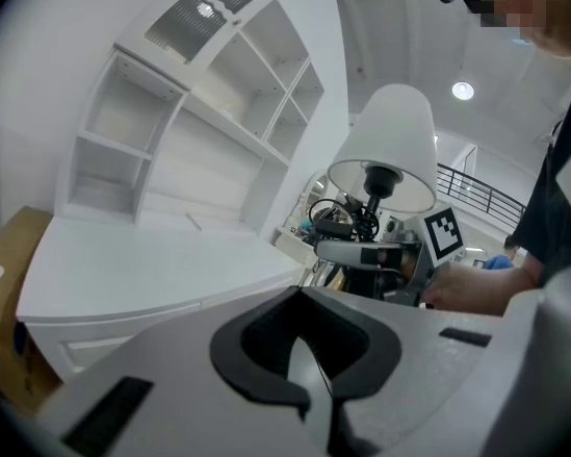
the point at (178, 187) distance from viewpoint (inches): 28.2
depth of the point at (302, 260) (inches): 55.8
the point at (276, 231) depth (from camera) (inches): 63.1
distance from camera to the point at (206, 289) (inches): 16.2
